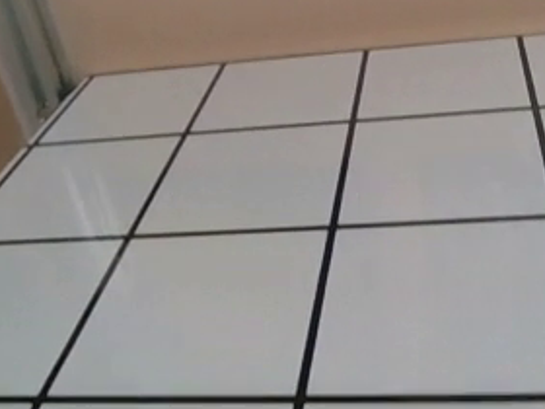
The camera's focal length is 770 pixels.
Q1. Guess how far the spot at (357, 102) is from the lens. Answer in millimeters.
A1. about 452 mm

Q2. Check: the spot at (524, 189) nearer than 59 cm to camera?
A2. yes

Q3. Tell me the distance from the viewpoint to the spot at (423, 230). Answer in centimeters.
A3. about 33.6 cm

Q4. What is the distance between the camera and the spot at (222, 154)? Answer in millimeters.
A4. about 427 mm

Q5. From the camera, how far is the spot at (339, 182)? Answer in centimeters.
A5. about 38.1 cm

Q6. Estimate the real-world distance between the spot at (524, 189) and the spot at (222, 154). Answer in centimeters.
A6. about 16.5 cm

